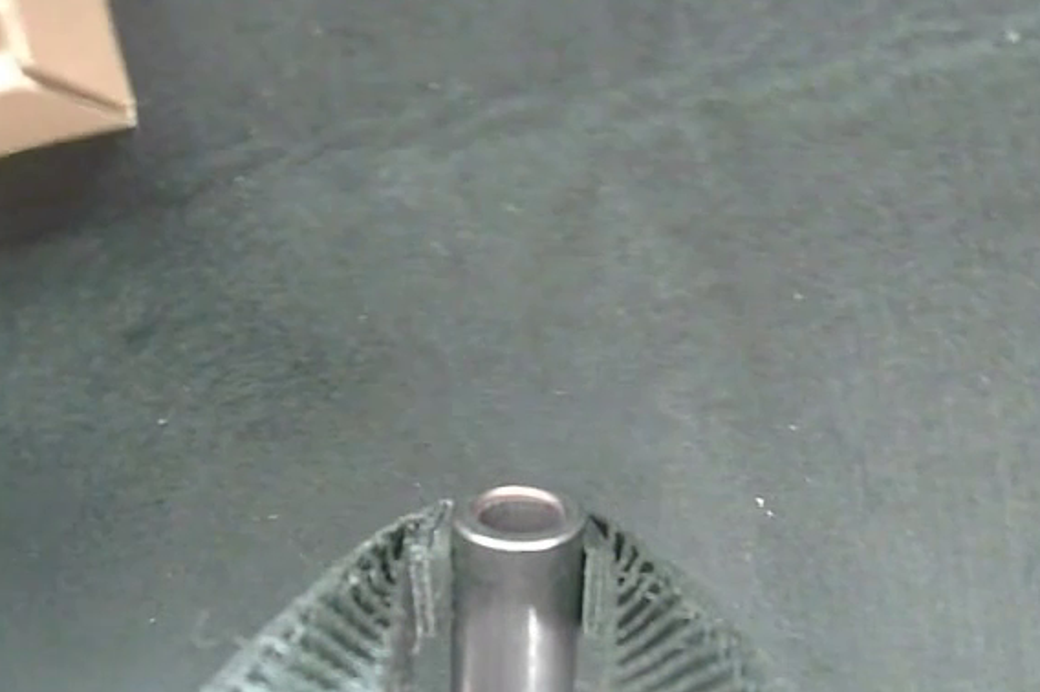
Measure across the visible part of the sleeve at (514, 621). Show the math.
Physical size ≈ 1.8 cm
Edges: (455, 619), (580, 624)
Size in pixels = √((580 - 455)² + (624 - 619)²) = 125 px
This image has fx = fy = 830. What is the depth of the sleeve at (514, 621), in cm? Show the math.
Distance = focal length · physical size / size in pixels = 830 · 1.8 / 125 = 12.0 cm
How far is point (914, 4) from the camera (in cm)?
19.0
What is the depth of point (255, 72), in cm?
19.6
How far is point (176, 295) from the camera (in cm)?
20.4
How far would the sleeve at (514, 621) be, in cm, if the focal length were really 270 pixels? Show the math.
Distance = focal length · physical size / size in pixels = 270 · 1.8 / 125 = 3.9 cm
